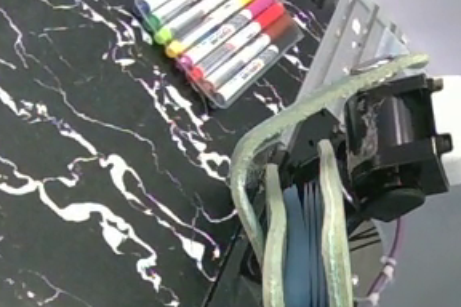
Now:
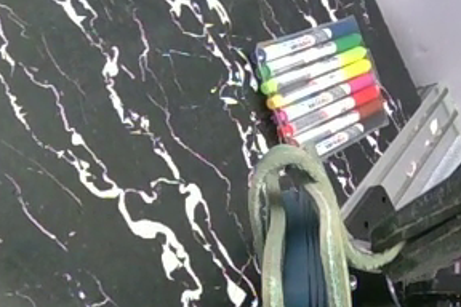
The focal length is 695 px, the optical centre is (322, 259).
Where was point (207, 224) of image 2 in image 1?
[141, 190]
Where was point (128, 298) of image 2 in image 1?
[80, 283]
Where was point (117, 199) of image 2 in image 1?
[37, 191]
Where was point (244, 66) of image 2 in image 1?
[130, 23]
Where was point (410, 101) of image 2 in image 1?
[322, 8]
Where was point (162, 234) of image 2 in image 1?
[96, 212]
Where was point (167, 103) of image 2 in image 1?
[59, 82]
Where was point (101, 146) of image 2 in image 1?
[3, 144]
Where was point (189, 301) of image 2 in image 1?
[146, 269]
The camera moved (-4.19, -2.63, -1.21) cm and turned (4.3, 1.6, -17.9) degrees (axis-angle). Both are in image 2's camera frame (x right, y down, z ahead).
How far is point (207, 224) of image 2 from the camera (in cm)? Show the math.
Same point in image 1: (141, 190)
Lens distortion: small
Corrected for the turn = (141, 190) rotated by (-4.3, -1.6, 17.9) degrees = (144, 186)
Disparity in x = 144 - 207 = -63 px
Pixels from centre = 144 - 322 = -178 px
Depth = (focal length * move right - pixels from centre * move ahead) / disparity = (695 * (-4.19) - (-178) * (-1.21)) / (-63) = (-2912.05 - 215.38) / (-63) = -3127.43 / (-63) = 49.6 cm
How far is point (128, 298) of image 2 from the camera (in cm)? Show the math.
Same point in image 1: (80, 283)
Lens distortion: small
Corrected for the turn = (80, 283) rotated by (-4.3, -1.6, 17.9) degrees = (54, 255)
Disparity in x = 54 - 128 = -74 px
Pixels from centre = 54 - 322 = -268 px
Depth = (focal length * move right - pixels from centre * move ahead) / disparity = (695 * (-4.19) - (-268) * (-1.21)) / (-74) = (-2912.05 - 324.28) / (-74) = -3236.33 / (-74) = 43.7 cm
